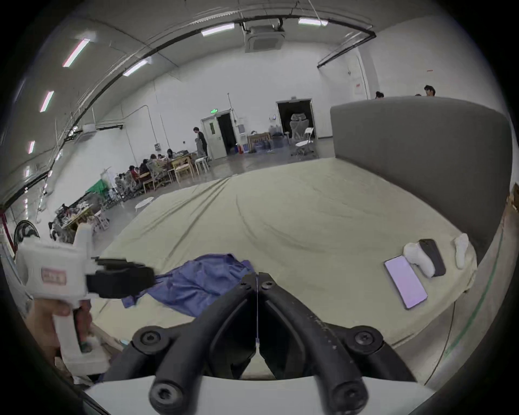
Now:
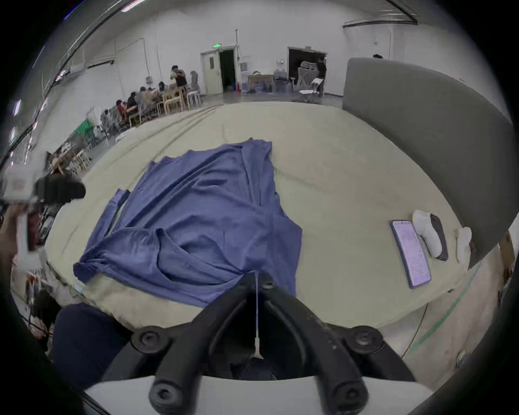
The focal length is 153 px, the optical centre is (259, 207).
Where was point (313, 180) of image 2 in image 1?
[318, 243]
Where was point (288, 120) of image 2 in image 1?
[291, 186]
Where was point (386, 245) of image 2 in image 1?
[381, 280]
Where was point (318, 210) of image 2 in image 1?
[324, 267]
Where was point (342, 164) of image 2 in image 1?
[341, 222]
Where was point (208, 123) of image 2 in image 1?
[224, 199]
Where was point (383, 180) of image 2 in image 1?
[376, 224]
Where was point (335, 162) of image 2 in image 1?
[334, 222]
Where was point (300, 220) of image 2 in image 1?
[312, 277]
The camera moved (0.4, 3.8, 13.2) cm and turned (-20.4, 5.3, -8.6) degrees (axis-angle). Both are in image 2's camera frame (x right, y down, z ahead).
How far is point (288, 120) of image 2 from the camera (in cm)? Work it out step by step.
Same point in image 1: (291, 186)
Lens distortion: too large to triangulate
Estimated depth ≈ 71.2 cm
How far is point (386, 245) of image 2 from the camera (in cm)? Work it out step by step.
Same point in image 1: (381, 280)
Lens distortion: too large to triangulate
Estimated depth ≈ 24.1 cm
